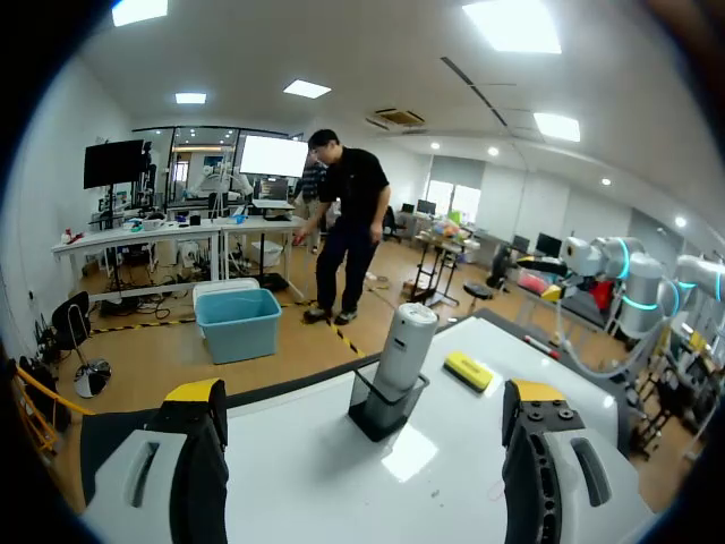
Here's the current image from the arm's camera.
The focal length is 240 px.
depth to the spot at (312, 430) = 0.9 ft
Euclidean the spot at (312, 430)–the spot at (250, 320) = 3.8 ft
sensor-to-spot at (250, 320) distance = 4.1 ft
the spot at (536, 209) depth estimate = 11.9 ft
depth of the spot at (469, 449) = 0.9 ft
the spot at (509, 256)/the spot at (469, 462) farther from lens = The spot at (509, 256)
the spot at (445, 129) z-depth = 12.0 ft
